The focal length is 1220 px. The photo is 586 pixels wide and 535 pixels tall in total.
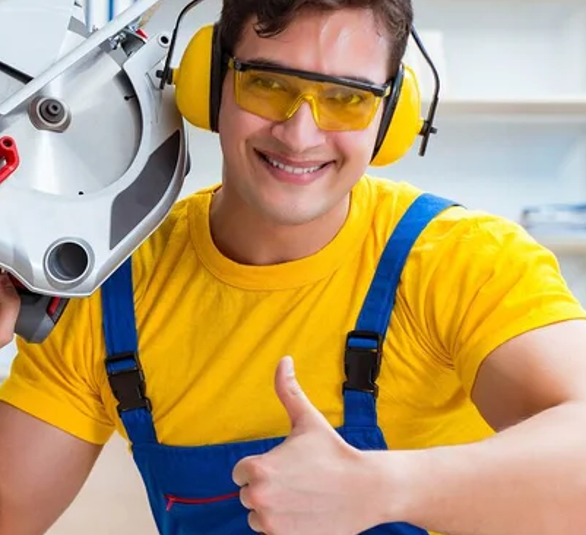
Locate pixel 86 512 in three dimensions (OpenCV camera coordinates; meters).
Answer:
(-0.55, 0.65, 3.22)

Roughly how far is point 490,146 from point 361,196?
2765mm

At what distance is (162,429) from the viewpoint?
5.05 feet

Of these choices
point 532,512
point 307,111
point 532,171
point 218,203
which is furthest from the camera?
point 532,171

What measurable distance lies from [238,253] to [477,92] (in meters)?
2.83

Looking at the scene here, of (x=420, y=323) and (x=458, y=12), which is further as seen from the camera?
(x=458, y=12)

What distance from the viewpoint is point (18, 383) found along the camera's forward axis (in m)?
1.57

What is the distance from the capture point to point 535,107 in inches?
162

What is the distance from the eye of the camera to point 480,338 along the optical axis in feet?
4.37

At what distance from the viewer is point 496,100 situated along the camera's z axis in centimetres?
396

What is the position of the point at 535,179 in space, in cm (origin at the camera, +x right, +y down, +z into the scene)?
(84, -30, 425)

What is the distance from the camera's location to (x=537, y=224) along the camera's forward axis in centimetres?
392

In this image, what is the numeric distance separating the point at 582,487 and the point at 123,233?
567mm

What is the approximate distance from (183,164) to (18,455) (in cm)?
44

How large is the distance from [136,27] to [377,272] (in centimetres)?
40

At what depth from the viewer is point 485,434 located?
1553mm

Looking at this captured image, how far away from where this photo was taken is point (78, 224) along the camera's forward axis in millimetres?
1329

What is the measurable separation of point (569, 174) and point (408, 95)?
2928 millimetres

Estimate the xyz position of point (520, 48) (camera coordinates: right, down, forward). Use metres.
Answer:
(0.79, -0.75, 4.28)

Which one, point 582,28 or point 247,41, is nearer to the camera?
point 247,41

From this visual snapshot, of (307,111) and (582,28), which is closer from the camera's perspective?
(307,111)

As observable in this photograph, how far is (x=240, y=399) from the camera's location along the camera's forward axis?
59.3 inches

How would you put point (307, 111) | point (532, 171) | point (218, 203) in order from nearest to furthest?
point (307, 111) → point (218, 203) → point (532, 171)
